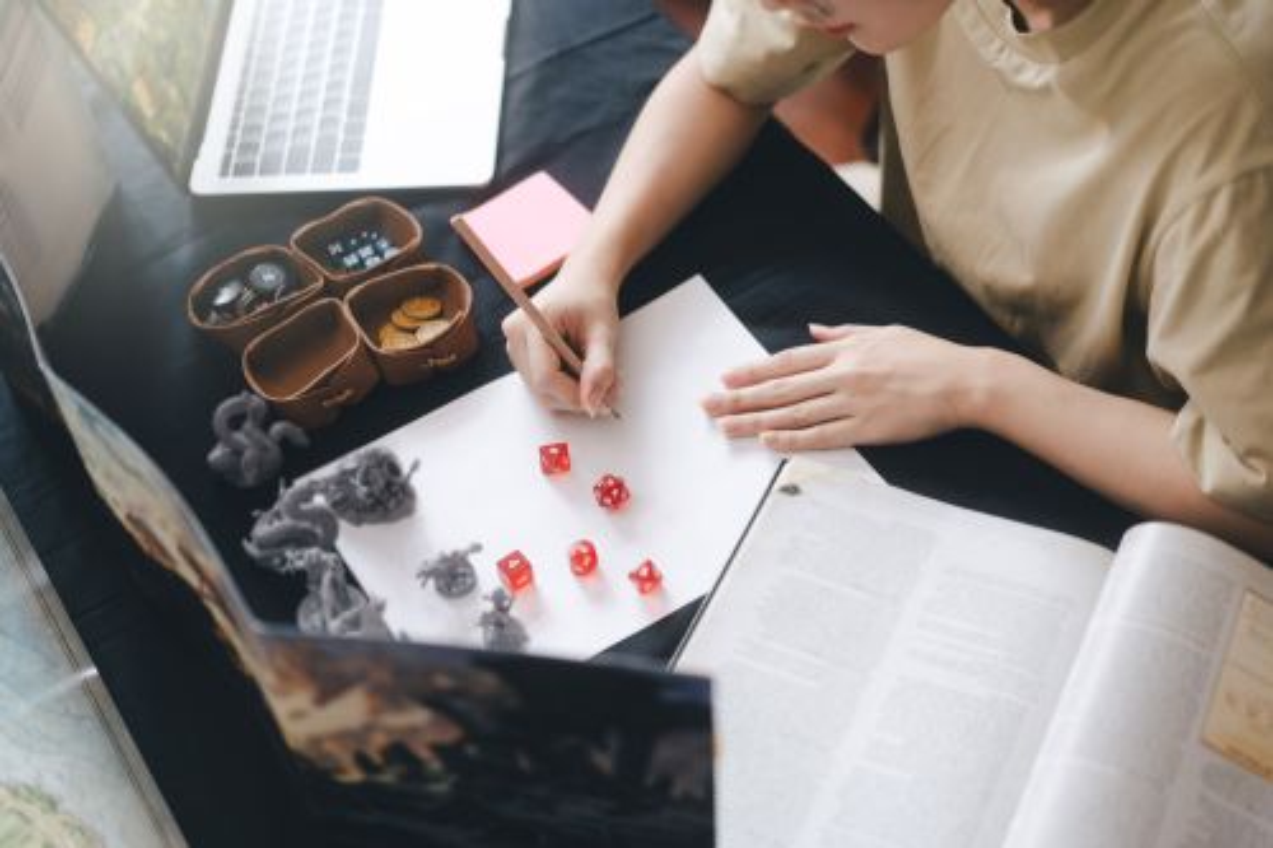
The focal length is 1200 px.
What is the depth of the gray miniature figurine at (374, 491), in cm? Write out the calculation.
Endpoints: (319, 491), (415, 491)
Real span ≈ 6.5 cm
Span in pixels = 415 − 319 = 96 px
Distance = focal length × real span / span in pixels = 1200 × 6.5 / 96 = 81.2 cm
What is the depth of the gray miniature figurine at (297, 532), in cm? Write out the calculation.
Endpoints: (244, 539), (337, 539)
Real span ≈ 6.1 cm
Span in pixels = 337 − 244 = 93 px
Distance = focal length × real span / span in pixels = 1200 × 6.1 / 93 = 78.7 cm
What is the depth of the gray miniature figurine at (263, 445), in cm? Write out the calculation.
Endpoints: (212, 413), (282, 465)
Real span ≈ 6.0 cm
Span in pixels = √((282 − 212)² + (465 − 413)²) = 87 px
Distance = focal length × real span / span in pixels = 1200 × 6.0 / 87 = 82.8 cm
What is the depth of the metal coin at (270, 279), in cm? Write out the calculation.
Endpoints: (247, 279), (288, 279)
Real span ≈ 3.0 cm
Span in pixels = 288 − 247 = 41 px
Distance = focal length × real span / span in pixels = 1200 × 3.0 / 41 = 87.8 cm
